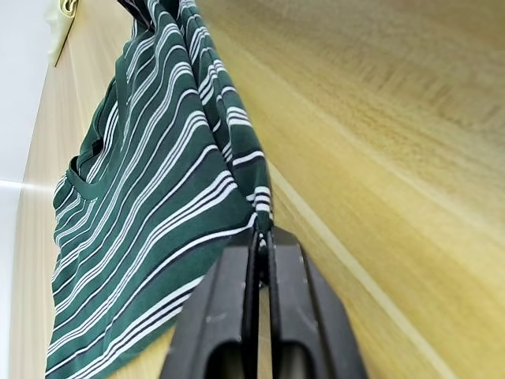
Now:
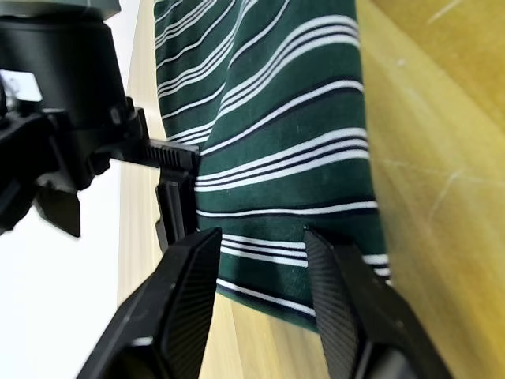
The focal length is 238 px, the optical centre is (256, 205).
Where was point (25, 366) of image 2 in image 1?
out of view
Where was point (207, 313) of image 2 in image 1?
on the gripper
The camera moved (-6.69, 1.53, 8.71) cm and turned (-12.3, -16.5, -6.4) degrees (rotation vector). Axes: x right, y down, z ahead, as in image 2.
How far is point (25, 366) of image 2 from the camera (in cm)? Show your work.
In image 1: out of view, so can't triangulate
Depth by eye ≈ 45.2 cm
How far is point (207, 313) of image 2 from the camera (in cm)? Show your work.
In image 1: it moves with the camera, so can't triangulate
Depth by eye ≈ 8.0 cm
